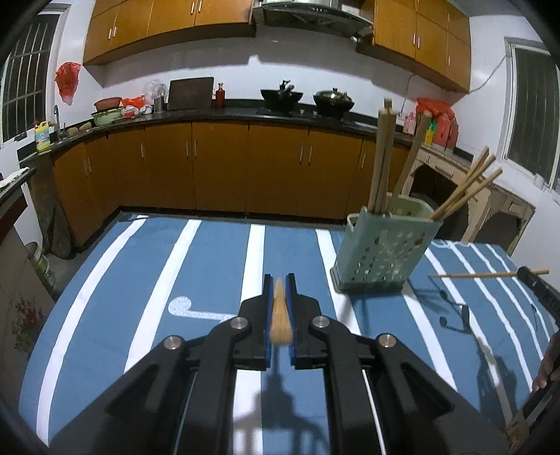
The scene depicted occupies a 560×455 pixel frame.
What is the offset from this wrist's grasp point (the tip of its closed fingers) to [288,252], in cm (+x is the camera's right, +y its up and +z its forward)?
(1.6, -0.8, 25.1)

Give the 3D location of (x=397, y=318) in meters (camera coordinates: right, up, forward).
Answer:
(0.181, -0.138, 0.272)

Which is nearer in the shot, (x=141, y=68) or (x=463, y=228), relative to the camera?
(x=463, y=228)

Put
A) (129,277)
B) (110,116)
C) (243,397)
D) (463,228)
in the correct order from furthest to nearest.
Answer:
(110,116), (463,228), (129,277), (243,397)

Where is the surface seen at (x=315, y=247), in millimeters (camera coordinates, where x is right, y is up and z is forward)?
(69, -36, 400)

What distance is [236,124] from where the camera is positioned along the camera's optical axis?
1.235m

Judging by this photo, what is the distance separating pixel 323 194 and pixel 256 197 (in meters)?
0.490

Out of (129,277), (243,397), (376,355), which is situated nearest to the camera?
(376,355)

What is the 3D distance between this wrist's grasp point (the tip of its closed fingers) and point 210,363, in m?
0.077

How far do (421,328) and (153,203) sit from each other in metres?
1.817

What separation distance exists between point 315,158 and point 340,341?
56.18 inches

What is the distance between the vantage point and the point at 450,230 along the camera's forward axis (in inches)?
45.54

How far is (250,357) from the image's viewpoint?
0.213 ft

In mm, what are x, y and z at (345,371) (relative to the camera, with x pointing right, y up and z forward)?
(21, -45, 54)

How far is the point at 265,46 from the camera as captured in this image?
134.7 centimetres

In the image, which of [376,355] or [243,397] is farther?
[243,397]

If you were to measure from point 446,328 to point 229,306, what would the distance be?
35.2 cm

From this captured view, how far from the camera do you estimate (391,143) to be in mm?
152

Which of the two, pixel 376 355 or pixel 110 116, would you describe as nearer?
pixel 376 355

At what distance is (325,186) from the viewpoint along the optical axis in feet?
4.936

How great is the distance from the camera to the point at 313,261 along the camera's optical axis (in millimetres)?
367

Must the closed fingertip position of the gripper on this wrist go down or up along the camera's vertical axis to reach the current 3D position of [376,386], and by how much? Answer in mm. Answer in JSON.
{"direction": "down", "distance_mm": 21}

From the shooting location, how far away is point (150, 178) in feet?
4.610

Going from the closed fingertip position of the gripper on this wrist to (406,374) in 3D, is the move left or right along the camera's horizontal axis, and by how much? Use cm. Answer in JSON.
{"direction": "right", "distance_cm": 4.5}

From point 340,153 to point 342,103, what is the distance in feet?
1.334

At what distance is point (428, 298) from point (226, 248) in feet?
1.249

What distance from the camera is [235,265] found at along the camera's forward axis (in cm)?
34.0
